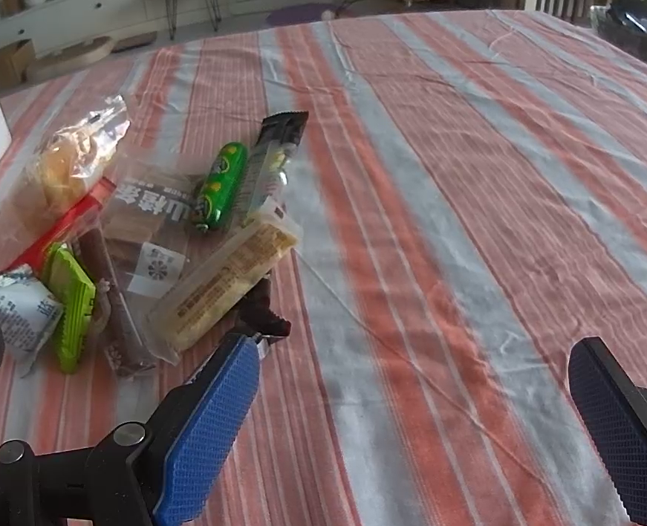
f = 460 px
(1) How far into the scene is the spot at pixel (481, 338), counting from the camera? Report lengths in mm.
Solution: 220mm.
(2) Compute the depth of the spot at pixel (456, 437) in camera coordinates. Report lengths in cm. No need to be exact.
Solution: 19cm.
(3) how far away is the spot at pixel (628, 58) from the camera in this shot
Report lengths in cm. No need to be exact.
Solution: 49cm.
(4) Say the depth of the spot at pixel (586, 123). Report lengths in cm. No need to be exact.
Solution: 36cm.
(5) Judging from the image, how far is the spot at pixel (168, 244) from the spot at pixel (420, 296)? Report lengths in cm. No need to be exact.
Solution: 16cm.
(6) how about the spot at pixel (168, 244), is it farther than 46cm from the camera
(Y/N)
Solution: N.
